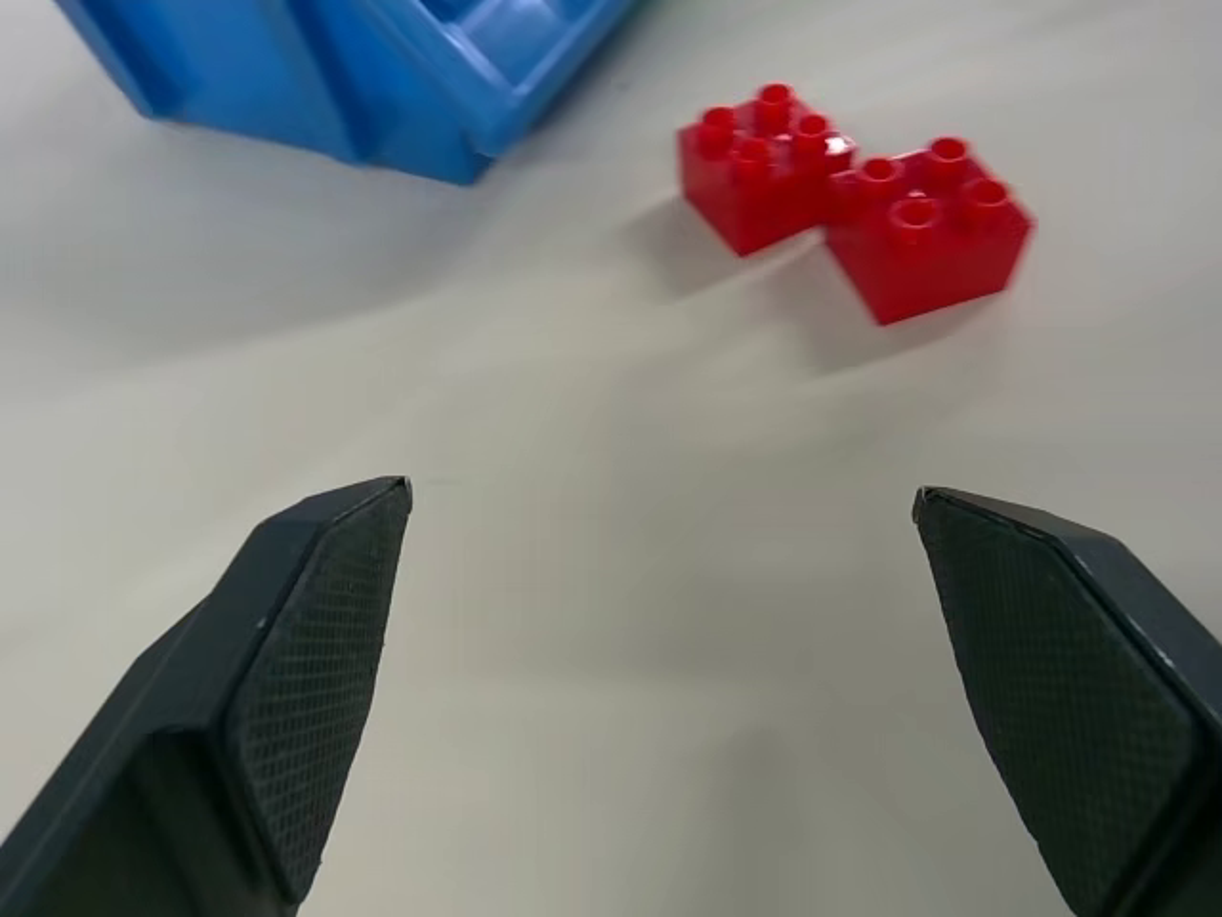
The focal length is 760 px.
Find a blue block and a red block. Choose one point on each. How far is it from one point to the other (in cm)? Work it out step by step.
Blue block: at (426, 86), depth ~ 19.2 cm
Red block: at (757, 161), depth ~ 18.0 cm
Difference in the image plane ~ 8.6 cm
Depth difference = 19.2 - 18.0 = 1.2 cm
Straight-line distance = sqrt(difference in the image plane**2 + depth difference**2) = sqrt(8.6**2 + 1.2**2) = 8.7 cm
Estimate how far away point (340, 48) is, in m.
0.199
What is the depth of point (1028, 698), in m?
0.075
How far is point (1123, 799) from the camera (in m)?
0.062
